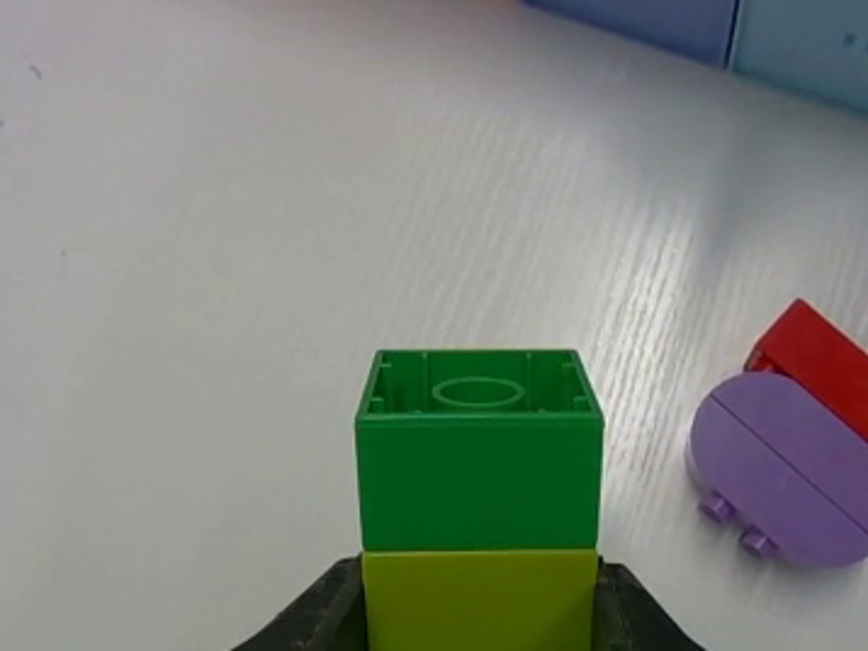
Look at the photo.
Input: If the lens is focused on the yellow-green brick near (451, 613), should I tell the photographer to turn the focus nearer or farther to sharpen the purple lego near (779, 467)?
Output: Farther.
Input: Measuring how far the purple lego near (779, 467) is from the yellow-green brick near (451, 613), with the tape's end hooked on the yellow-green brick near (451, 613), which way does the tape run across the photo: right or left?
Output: Right.
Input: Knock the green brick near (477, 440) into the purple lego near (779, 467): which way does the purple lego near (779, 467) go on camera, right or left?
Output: Right.
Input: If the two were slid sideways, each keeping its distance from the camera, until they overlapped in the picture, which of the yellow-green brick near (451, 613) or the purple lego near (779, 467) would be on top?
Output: The yellow-green brick.
